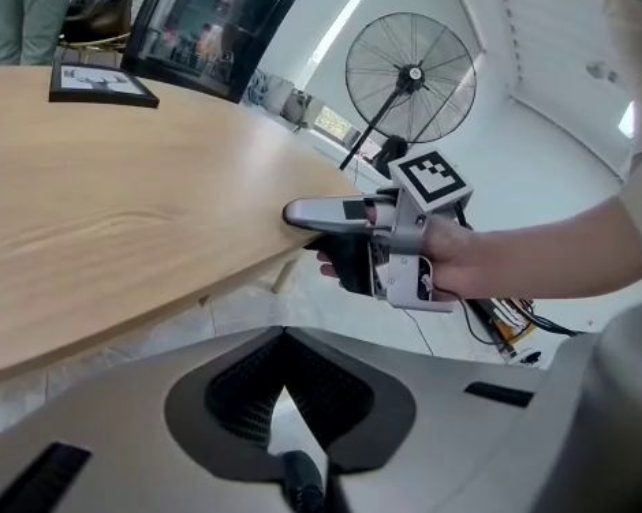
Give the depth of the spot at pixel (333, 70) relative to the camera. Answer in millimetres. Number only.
1232
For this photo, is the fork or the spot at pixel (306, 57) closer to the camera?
not in view
